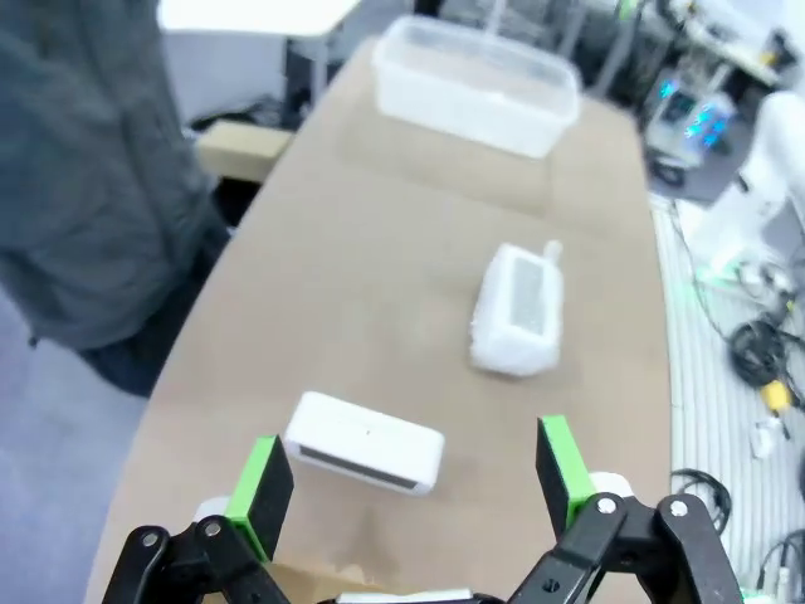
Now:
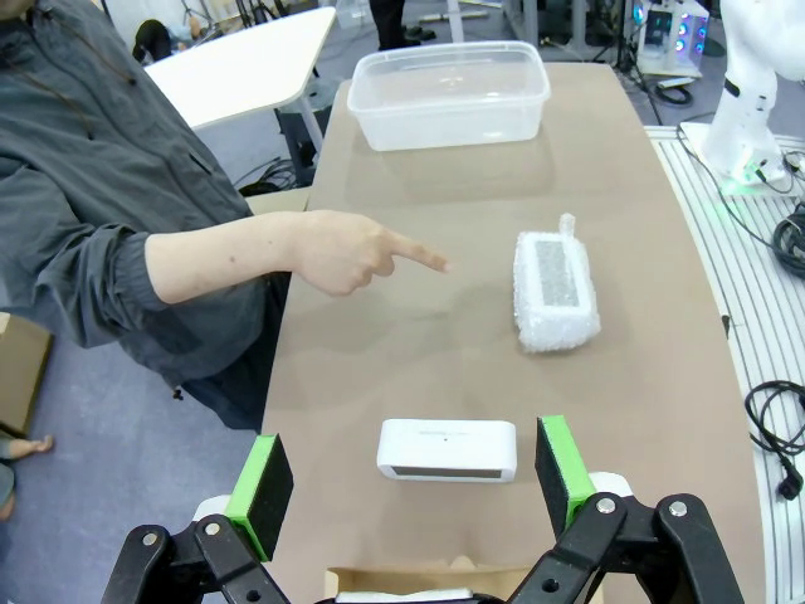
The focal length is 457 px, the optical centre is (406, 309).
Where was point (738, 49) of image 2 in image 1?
[765, 152]
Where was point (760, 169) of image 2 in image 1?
[739, 268]
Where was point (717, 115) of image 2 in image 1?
[718, 204]
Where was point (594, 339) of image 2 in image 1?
[545, 373]
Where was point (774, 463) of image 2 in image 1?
hidden
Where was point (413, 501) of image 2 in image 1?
[311, 486]
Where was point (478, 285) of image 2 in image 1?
[442, 281]
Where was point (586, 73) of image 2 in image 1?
[610, 118]
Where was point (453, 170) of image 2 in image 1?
[451, 160]
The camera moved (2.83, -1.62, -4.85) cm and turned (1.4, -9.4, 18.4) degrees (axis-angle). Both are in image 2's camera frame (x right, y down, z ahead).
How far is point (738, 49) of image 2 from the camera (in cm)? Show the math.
Same point in image 1: (765, 152)
Lens distortion: too large to triangulate
Depth by eye ≈ 59.6 cm
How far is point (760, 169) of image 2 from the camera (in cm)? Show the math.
Same point in image 1: (739, 268)
Lens distortion: too large to triangulate
Depth by eye ≈ 72.5 cm
